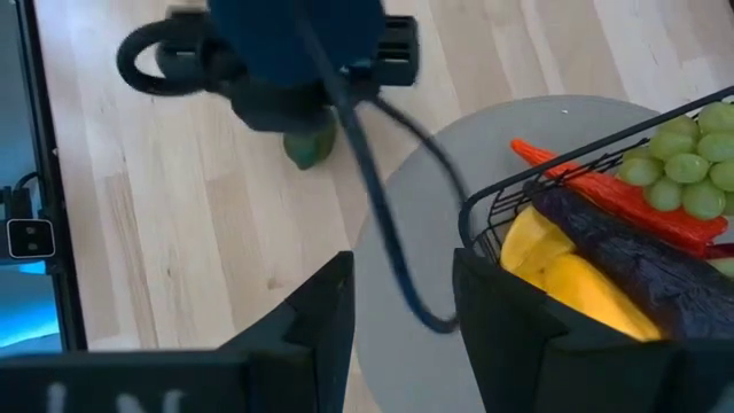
does the gripper need to shift left to line up with the carrot at (686, 233)
Yes or no?
Answer:
no
In the image, to point at the dark purple eggplant at (671, 282), up or down for the end effector?
Answer:
down
How far must you still advance to be level with the carrot at (686, 233) in cm? Leave out the unit.
Answer:
11
what's the forward distance to the basket at (500, 212) from the fingertips along the approach axis
Answer in cm. Leave out the unit.
Answer:
22
would 5.2 cm of forward travel leave the gripper short of the dark purple eggplant at (671, 282)
Yes or no?
Answer:
yes
Left or right: where is the basket at (500, 212) relative to the jaws?
Answer:
right
I need to center on the dark purple eggplant at (671, 282). Shift left or right?
Answer:
right
